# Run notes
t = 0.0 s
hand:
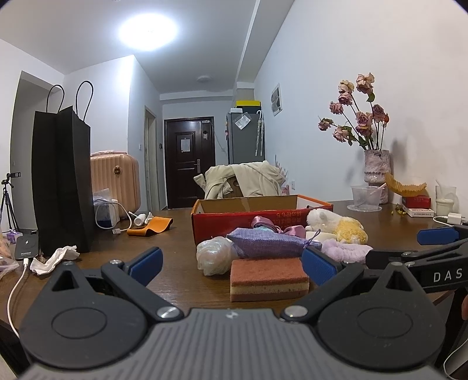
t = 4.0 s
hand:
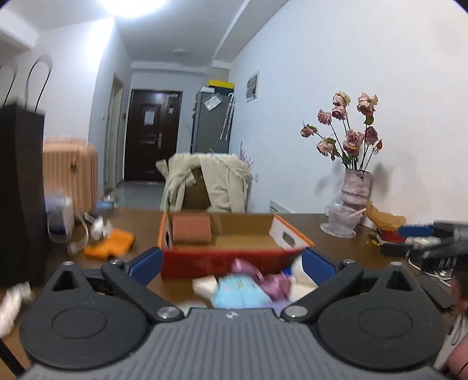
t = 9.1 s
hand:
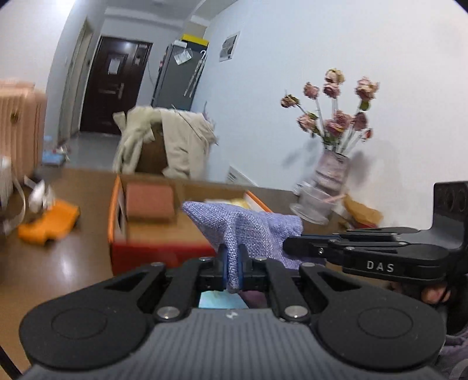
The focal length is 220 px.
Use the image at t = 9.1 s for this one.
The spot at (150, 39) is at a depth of 3.363 meters.
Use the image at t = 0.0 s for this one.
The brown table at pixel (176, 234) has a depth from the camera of 0.544 meters.
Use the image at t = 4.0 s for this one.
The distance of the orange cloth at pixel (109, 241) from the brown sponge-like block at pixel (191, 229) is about 0.213 meters.
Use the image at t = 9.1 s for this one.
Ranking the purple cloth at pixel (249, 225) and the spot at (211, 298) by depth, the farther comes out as the spot at (211, 298).
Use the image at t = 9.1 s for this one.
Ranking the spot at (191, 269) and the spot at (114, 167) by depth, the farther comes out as the spot at (114, 167).
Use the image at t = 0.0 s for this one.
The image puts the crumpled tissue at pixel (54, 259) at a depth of 0.289 meters.
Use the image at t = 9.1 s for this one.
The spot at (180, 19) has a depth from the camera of 3.070 meters.
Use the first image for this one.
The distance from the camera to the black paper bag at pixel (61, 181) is 0.356 meters.
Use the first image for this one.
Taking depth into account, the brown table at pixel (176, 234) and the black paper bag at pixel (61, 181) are 0.312 meters apart.
